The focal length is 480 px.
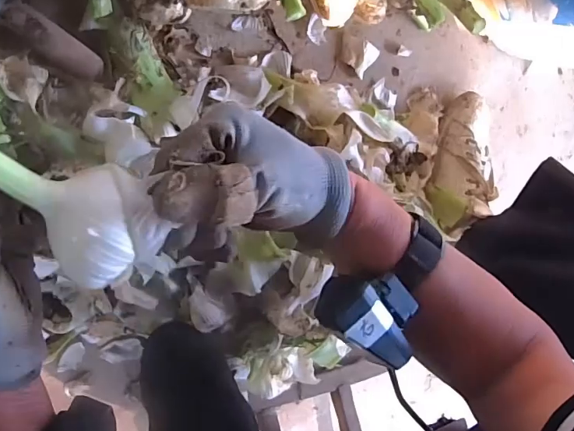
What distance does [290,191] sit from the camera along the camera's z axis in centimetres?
24.2

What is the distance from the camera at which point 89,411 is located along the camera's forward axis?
0.867 ft

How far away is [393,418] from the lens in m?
0.732

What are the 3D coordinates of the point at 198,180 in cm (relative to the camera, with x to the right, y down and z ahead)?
(-4.1, -1.6, 21.9)

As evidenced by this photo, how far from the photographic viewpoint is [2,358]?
0.226 meters

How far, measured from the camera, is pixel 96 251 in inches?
8.81

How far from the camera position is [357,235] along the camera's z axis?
28.6 cm

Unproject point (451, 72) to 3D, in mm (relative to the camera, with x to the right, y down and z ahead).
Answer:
(216, -182, 574)

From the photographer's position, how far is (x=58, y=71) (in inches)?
13.71

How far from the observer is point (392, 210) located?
0.285 metres

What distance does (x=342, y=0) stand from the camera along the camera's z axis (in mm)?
390
